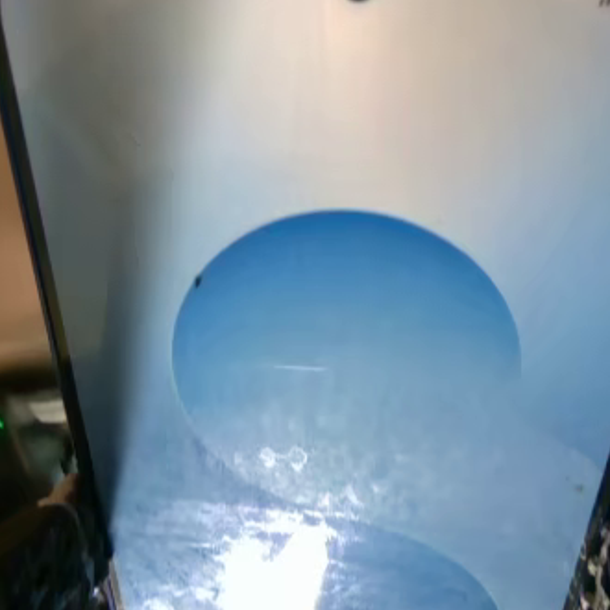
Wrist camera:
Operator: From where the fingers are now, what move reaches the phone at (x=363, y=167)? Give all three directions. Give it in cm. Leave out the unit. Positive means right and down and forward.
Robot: [0, -6, 0]
